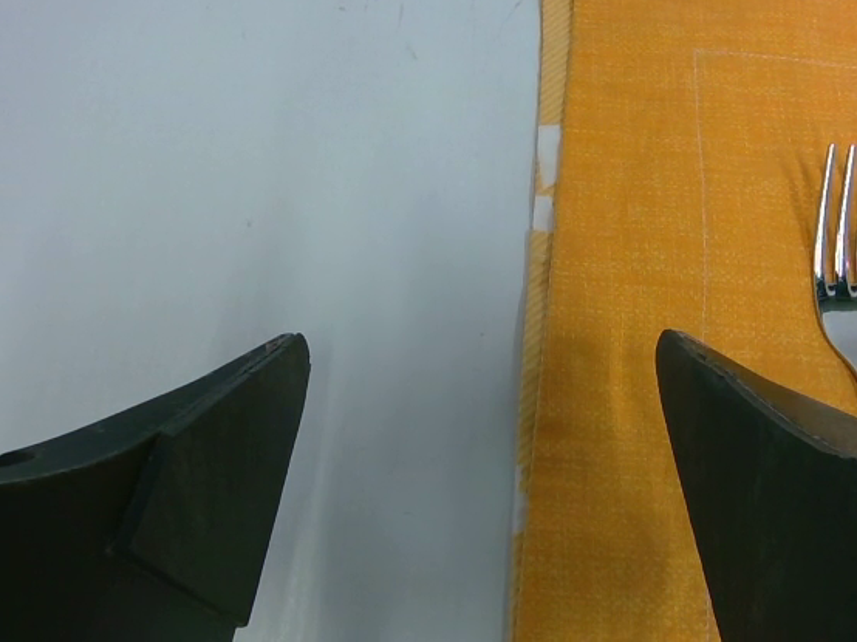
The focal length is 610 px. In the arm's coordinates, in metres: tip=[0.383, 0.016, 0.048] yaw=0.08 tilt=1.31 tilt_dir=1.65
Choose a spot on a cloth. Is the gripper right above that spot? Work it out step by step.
Cloth: pixel (720, 70)
Going straight down, the gripper lands at: (479, 380)
Offset right in the image ≈ 0.086 m
Offset up in the image ≈ 0.112 m
Image right, in the arm's axes = (cos(yaw), sin(yaw)) = (cos(0.08), sin(0.08)) = (0.997, 0.080)
Image up, in the arm's axes = (-sin(yaw), cos(yaw)) = (-0.080, 0.997)
Move = offset right × image right + offset up × image up = 0.086 × (0.997, 0.080) + 0.112 × (-0.080, 0.997) = (0.077, 0.119) m
Goal = tip + move = (0.383, 0.016) + (0.077, 0.119) = (0.460, 0.135) m
Distance to move = √(0.077² + 0.119²) = 0.142 m
Lined up (within 0.02 m)? 0.142 ≥ 0.02, so no
